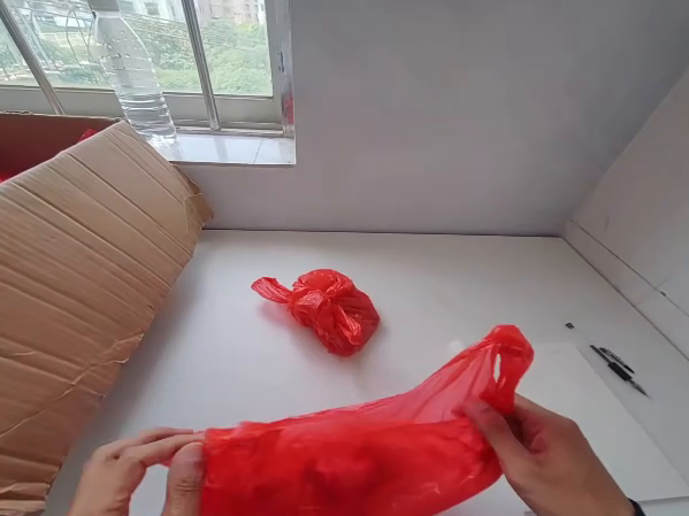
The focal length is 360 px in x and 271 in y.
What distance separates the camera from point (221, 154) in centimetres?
72.8

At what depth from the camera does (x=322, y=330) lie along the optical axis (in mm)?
409

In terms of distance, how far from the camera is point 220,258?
58.9 centimetres

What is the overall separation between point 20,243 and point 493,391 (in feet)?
1.334

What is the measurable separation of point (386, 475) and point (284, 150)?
611 mm

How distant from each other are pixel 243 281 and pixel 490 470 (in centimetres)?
43.6

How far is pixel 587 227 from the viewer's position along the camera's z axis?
680 millimetres

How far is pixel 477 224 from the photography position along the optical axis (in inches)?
27.17

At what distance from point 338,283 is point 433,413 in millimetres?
251

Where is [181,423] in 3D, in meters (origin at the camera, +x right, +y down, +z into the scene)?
(-0.212, 0.284, 0.448)

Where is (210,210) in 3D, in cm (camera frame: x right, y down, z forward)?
(-21.9, -10.0, 60.1)

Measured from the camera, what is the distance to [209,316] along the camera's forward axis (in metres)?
0.517

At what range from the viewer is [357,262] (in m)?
0.603

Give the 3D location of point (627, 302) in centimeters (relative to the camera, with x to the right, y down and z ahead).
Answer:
(44.3, 9.3, 56.3)

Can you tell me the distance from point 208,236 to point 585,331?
60.9cm

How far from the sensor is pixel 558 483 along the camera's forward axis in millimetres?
204

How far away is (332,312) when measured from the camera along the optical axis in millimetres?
411

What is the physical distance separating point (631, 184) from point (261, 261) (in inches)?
23.85
